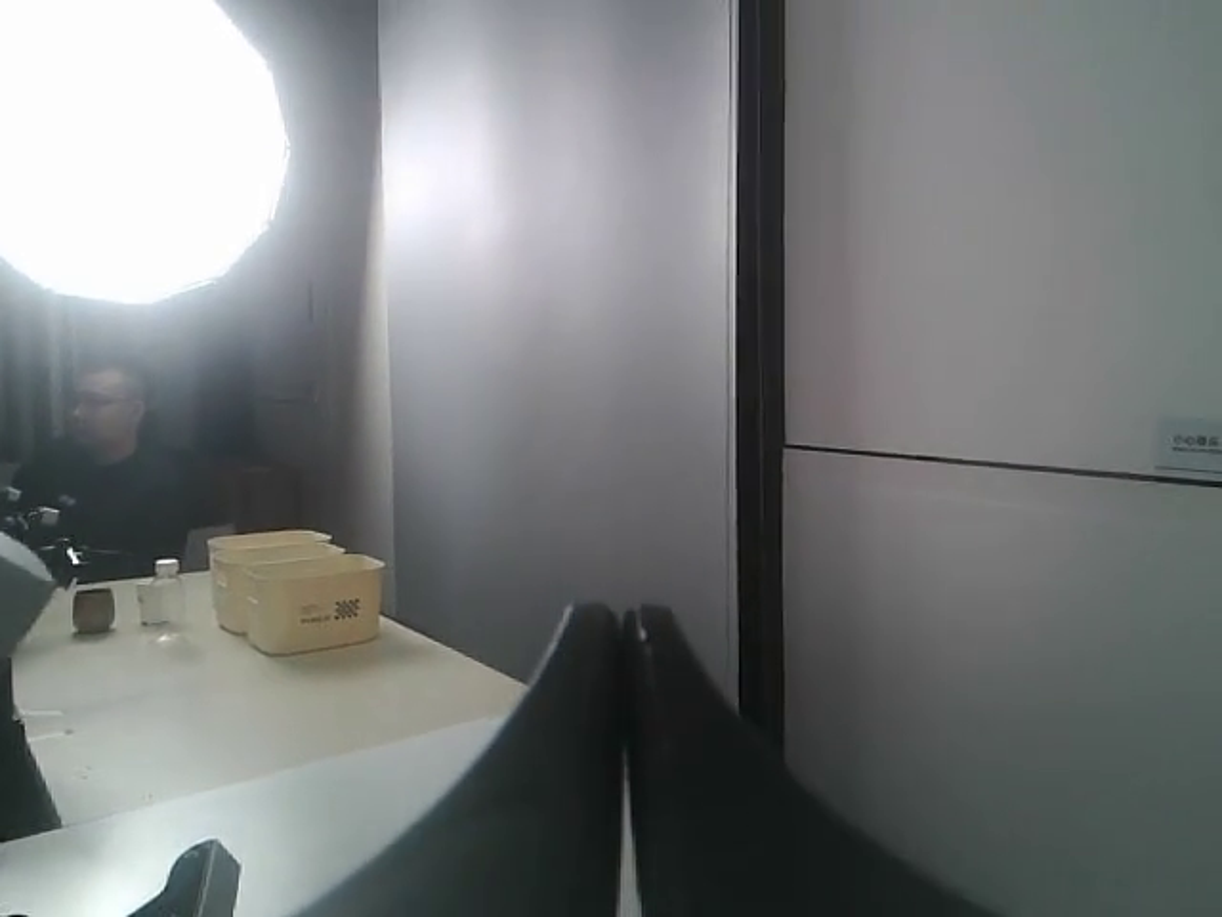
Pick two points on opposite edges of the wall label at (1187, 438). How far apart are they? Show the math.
Actual span: about 6.7 cm
Edges: (1187, 419), (1187, 474)
Span in pixels = 474 - 419 = 55 px
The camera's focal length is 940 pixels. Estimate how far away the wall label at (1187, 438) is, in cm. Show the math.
Depth = focal length * actual span / span in pixels = 940 * 6.7 / 55 = 114.5 cm
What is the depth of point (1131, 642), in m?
1.209
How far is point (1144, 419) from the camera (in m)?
1.184
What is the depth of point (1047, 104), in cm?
126.8
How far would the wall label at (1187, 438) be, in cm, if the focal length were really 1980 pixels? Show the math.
Depth = focal length * actual span / span in pixels = 1980 * 6.7 / 55 = 241.2 cm
